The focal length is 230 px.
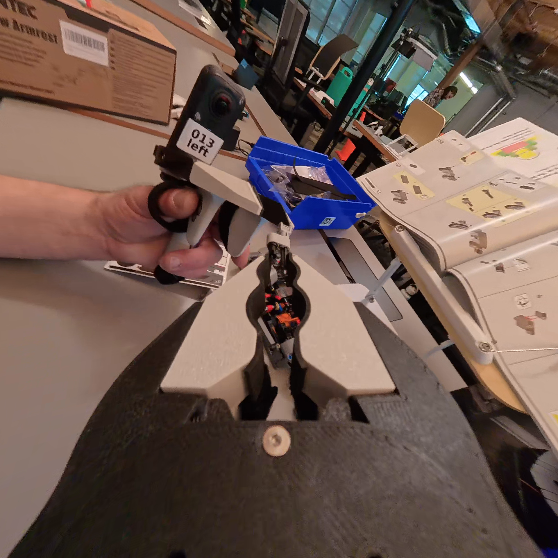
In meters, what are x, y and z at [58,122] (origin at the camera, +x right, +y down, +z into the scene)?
(-0.390, -0.277, 0.413)

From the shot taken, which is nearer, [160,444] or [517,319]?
[160,444]

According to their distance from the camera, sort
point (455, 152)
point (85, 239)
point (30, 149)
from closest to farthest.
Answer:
point (85, 239) → point (30, 149) → point (455, 152)

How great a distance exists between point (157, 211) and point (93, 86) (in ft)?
1.526

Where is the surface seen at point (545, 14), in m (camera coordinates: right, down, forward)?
(4.760, -4.734, 4.184)

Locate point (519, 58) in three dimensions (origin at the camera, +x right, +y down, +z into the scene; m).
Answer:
(5.050, -4.617, 4.910)

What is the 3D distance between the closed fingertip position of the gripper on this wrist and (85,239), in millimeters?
205

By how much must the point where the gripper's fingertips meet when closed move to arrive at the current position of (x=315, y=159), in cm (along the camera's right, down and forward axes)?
(10.5, -33.0, 52.2)

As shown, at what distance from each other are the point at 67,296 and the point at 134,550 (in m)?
0.310

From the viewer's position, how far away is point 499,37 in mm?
4804

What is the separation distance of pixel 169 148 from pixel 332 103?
288.8 centimetres

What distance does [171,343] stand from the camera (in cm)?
7.6

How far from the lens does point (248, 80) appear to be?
1134 mm

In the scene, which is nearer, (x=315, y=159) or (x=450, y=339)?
(x=450, y=339)

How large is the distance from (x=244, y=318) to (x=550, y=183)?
0.509 metres

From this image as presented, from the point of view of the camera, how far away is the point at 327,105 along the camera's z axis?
2339 millimetres

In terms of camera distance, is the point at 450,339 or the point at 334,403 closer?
the point at 334,403

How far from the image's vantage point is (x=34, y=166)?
1.110ft

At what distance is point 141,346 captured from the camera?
0.265 metres

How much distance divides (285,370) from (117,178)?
0.421 meters

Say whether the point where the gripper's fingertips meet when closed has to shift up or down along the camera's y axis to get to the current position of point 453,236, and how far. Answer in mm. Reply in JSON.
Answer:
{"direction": "up", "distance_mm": 41}

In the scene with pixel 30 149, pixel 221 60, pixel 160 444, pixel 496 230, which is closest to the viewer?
pixel 160 444

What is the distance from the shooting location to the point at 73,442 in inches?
7.81

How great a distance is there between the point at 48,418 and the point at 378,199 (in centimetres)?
50.4

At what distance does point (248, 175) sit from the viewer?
0.615 meters

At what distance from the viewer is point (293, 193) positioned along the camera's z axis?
21.90 inches

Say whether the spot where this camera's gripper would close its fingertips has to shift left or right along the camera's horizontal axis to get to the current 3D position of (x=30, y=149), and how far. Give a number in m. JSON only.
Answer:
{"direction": "left", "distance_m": 0.376}
